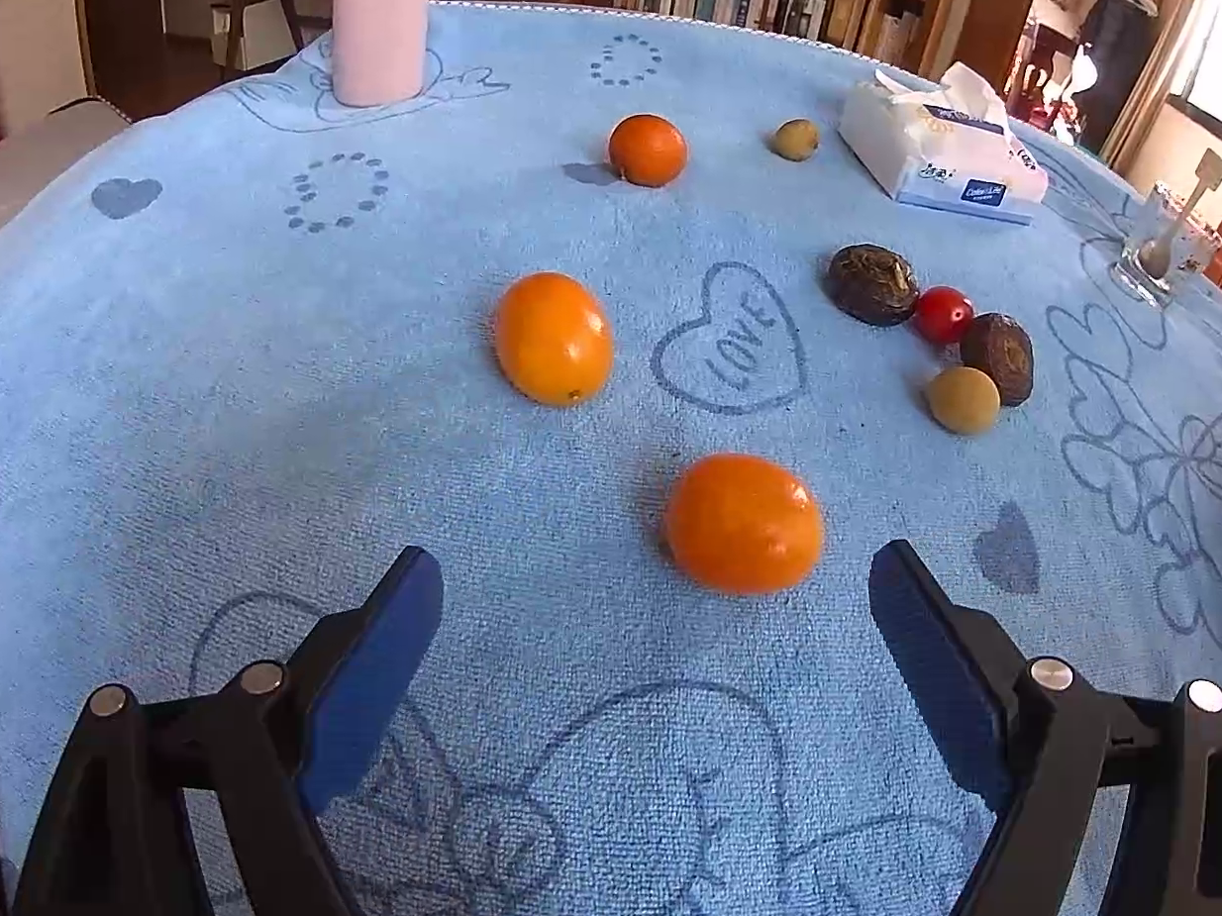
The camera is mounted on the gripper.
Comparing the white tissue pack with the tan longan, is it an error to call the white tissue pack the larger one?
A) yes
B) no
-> B) no
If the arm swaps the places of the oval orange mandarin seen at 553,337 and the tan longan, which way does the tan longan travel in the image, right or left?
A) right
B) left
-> B) left
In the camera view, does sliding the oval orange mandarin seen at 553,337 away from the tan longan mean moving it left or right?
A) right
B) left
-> B) left
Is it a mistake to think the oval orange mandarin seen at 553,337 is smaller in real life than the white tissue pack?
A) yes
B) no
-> B) no
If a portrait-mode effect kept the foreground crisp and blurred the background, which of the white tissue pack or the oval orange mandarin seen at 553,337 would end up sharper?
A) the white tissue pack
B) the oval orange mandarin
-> B) the oval orange mandarin
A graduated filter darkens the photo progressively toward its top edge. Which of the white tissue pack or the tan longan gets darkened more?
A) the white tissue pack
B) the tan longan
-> A) the white tissue pack
